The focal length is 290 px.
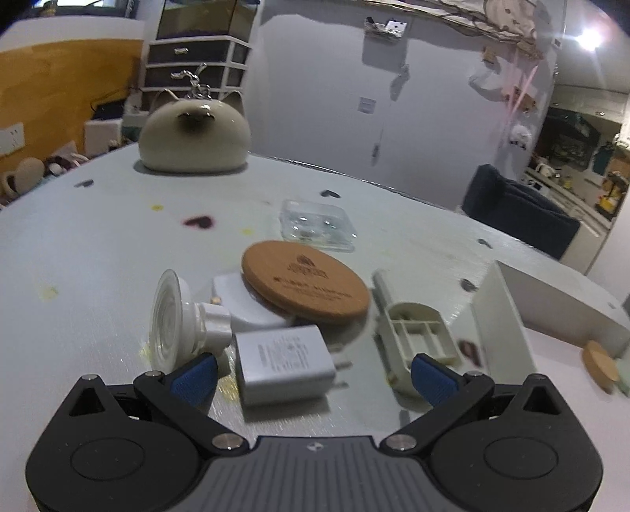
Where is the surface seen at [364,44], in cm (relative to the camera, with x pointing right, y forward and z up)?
(17.0, 73.7, 82.9)

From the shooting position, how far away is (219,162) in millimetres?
366

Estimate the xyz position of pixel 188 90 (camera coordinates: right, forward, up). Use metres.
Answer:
(-0.403, 0.725, 0.635)

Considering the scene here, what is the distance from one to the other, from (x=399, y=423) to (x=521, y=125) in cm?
113.7

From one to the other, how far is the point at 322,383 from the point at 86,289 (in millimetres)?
177

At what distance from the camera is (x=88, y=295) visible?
163mm

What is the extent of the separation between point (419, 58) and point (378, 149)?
389 mm

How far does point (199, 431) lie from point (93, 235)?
0.812ft

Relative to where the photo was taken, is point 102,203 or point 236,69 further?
point 236,69

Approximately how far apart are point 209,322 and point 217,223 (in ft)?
0.557

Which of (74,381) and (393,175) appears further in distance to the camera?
(393,175)

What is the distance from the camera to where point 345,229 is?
31.0 cm

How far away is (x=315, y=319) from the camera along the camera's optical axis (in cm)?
17.4

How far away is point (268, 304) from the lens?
0.175m

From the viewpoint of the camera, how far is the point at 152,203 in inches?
10.98

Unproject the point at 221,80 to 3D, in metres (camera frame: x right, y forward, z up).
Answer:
(-0.289, 0.716, 0.645)

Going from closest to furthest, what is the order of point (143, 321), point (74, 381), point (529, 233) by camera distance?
point (74, 381)
point (143, 321)
point (529, 233)

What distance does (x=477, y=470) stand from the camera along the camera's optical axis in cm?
4.5

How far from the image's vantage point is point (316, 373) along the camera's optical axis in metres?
0.139

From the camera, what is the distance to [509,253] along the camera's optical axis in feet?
1.330

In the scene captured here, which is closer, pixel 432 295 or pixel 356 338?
pixel 356 338

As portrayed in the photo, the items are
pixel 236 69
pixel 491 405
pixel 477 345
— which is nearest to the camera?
pixel 491 405

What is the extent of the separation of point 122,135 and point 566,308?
120.8 centimetres
